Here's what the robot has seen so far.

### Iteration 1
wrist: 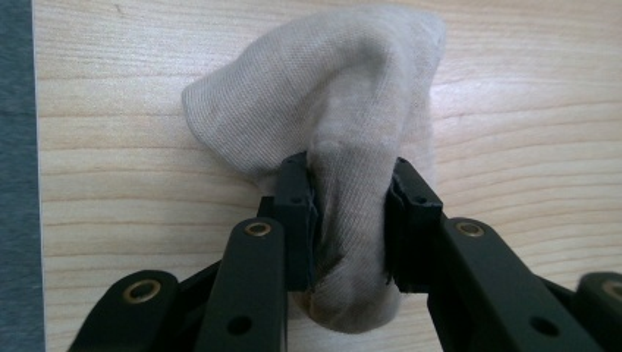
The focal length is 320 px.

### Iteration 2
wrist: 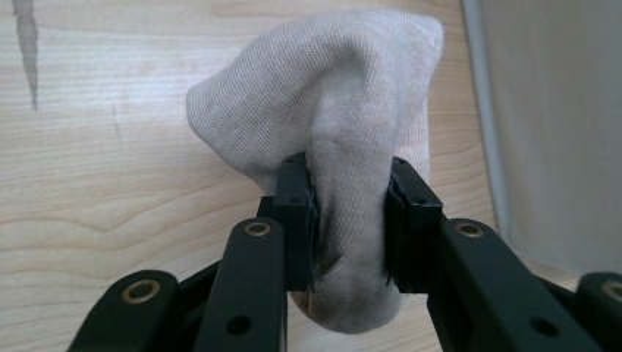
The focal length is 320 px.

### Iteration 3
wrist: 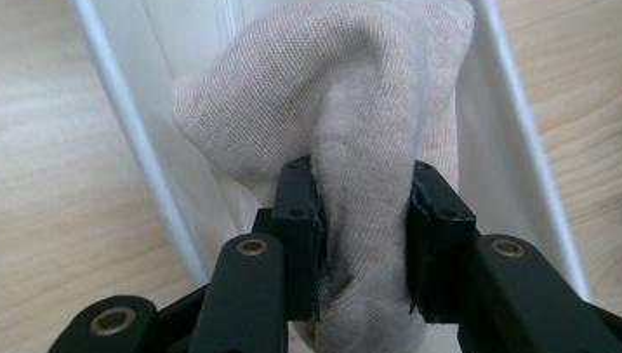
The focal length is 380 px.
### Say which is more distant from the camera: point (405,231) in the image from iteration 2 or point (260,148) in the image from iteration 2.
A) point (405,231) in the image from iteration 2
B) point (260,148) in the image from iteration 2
B


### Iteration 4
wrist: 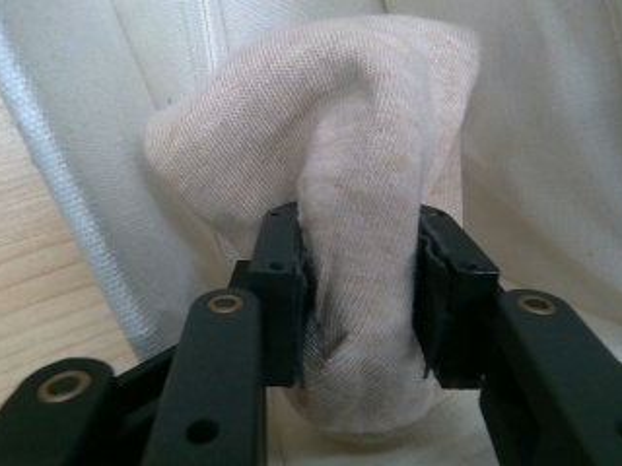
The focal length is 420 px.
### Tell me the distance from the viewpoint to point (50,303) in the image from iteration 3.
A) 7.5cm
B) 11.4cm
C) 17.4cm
C

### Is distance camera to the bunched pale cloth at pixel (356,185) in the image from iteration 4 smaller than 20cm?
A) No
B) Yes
B

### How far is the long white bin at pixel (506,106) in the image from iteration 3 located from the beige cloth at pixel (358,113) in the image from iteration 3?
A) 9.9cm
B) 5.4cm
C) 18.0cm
C

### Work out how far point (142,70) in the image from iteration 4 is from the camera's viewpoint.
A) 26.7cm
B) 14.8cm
B

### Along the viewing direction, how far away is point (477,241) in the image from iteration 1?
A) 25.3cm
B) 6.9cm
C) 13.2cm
B

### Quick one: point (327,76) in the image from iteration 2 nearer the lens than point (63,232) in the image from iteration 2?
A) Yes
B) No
A

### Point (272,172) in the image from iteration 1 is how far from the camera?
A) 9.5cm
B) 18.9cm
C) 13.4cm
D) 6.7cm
A

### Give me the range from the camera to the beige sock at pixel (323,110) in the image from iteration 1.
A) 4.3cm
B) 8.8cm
B

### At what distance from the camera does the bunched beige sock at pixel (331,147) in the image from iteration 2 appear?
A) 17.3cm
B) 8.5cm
B

